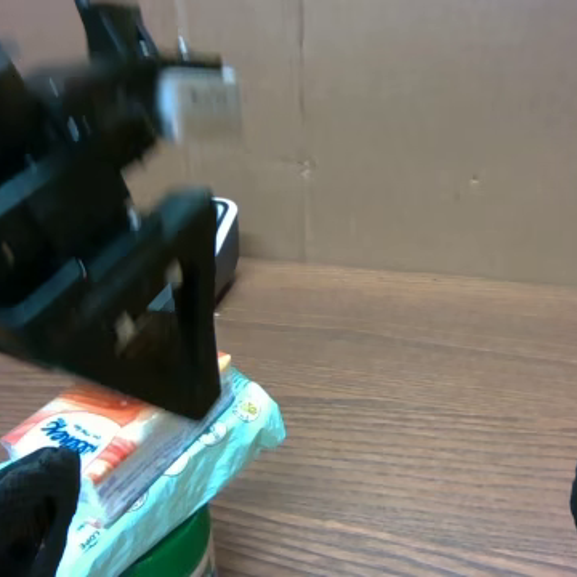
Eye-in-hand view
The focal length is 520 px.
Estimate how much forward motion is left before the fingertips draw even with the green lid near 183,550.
Approximately 62 mm
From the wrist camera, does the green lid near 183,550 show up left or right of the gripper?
Left
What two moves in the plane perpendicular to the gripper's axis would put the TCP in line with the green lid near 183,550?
Left by 54 mm and down by 98 mm
